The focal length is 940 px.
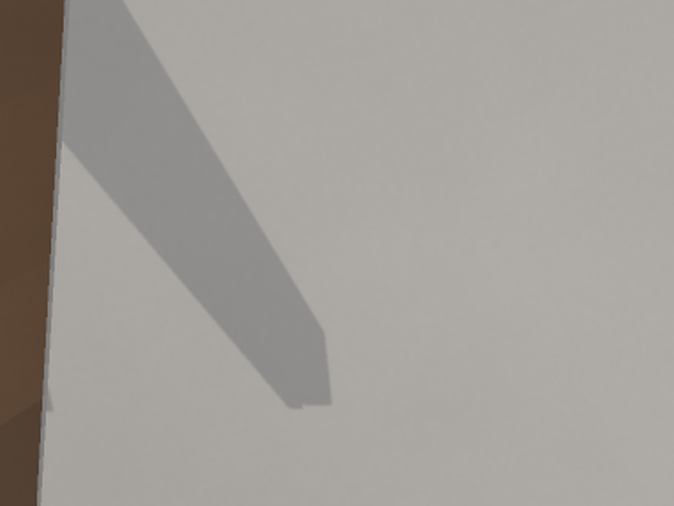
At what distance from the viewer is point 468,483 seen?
108 millimetres

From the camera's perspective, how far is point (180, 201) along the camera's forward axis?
0.342 feet

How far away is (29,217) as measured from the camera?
0.13 m

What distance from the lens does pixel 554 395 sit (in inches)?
4.10

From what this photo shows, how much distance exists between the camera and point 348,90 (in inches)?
3.93

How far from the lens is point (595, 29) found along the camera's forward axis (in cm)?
9.5

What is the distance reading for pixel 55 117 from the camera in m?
0.13

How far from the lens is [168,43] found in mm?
101

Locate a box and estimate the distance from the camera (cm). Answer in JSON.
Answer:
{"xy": [579, 325], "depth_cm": 10.2}
